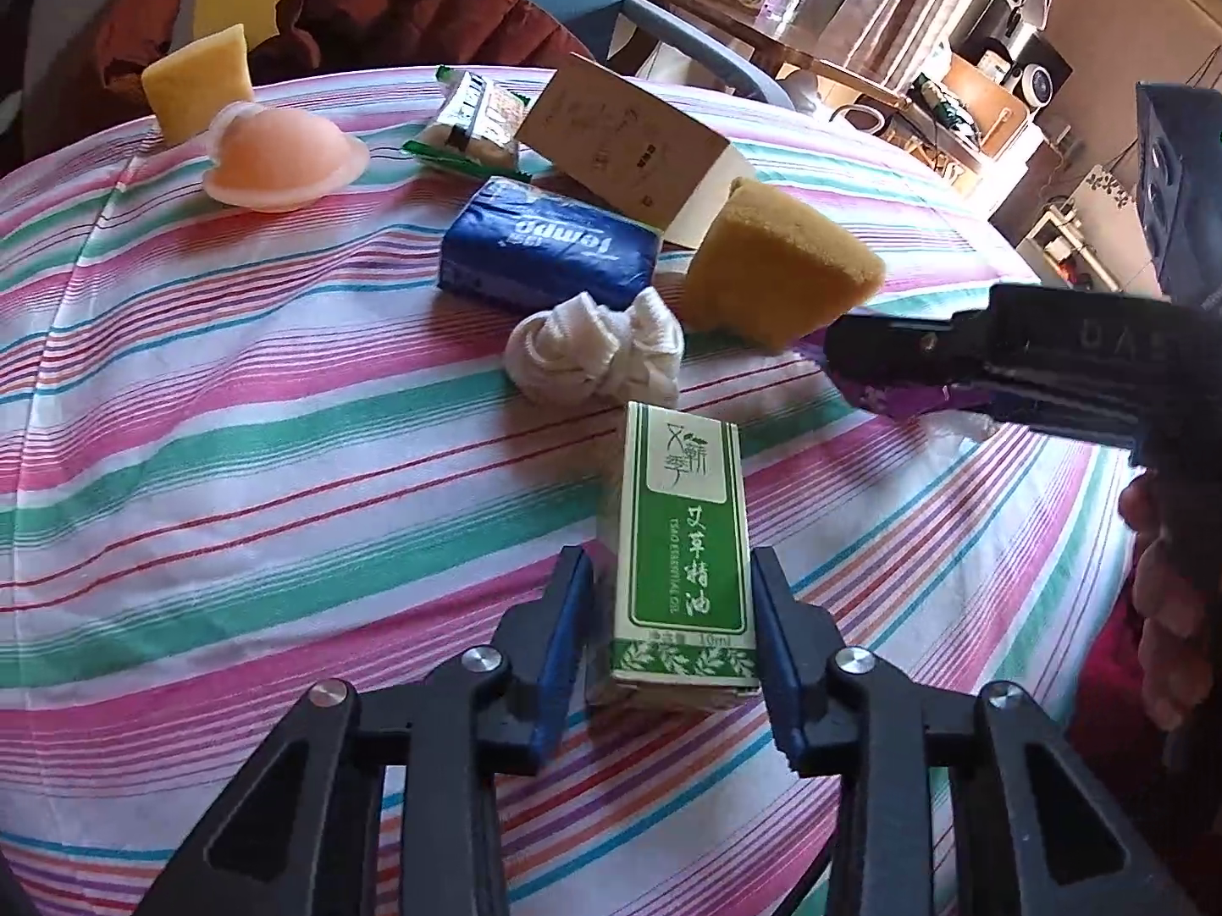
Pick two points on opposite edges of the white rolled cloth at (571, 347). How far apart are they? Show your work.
Actual span ~ 5.2 cm
Opposite edges: (505, 347), (683, 347)
Span in the image = 683 - 505 = 178 px
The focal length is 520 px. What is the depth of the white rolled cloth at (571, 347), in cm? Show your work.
Depth = focal length * actual span / span in the image = 520 * 5.2 / 178 = 15.2 cm
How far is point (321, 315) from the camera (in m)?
0.14
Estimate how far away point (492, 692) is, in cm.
7.1
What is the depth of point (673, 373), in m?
0.16
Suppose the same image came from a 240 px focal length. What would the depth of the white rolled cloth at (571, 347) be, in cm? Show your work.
Depth = focal length * actual span / span in the image = 240 * 5.2 / 178 = 7.0 cm
